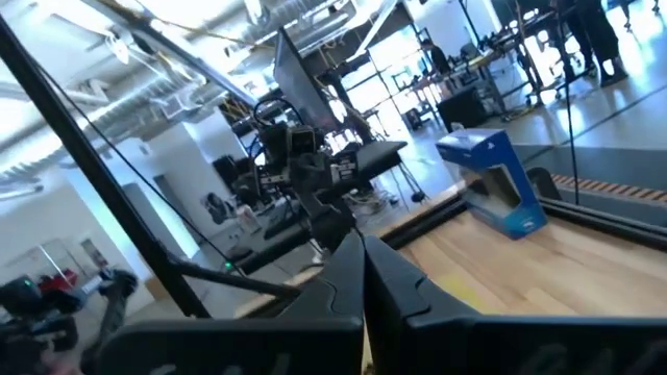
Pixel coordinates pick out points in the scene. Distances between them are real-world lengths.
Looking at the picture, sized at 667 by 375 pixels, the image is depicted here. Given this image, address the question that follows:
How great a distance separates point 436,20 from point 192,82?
3.750m

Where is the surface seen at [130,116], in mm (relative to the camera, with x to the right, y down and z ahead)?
(-2772, -1029, 4645)

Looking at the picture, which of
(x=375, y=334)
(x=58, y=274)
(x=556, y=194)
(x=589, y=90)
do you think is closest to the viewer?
(x=375, y=334)

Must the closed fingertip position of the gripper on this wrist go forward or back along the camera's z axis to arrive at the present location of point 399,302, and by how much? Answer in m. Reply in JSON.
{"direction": "back", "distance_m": 0.044}

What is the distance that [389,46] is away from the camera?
522.0 cm

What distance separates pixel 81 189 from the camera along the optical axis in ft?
15.922

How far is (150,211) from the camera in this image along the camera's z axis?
506.3cm

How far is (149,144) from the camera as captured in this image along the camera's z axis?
17.344ft

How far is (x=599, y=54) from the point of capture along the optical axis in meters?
3.884

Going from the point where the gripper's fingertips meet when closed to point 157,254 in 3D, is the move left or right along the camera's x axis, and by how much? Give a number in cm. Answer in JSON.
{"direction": "left", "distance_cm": 39.0}

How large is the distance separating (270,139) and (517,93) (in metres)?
5.319

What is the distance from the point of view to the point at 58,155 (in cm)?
446.8

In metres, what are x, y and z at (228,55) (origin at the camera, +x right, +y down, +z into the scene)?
(-1.426, -1.890, 4.713)

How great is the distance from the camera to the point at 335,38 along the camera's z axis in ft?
17.150

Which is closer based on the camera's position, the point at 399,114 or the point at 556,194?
the point at 556,194

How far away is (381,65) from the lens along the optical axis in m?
5.267

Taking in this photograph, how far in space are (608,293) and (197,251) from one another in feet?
18.190

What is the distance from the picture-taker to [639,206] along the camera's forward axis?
5.886ft

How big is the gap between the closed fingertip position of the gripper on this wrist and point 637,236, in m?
0.517

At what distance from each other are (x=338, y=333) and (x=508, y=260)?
59.5 centimetres

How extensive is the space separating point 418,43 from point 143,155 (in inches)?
182.50

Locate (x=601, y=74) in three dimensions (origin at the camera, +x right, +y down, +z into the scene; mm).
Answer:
(3221, -1371, 3943)

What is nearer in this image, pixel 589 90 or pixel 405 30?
pixel 589 90

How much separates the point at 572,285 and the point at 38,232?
613.1cm

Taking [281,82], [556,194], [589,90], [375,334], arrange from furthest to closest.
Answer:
1. [589,90]
2. [281,82]
3. [556,194]
4. [375,334]

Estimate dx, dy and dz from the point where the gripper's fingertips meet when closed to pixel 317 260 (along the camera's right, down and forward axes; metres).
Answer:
(-0.048, 0.187, 0.869)

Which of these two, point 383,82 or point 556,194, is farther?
point 383,82
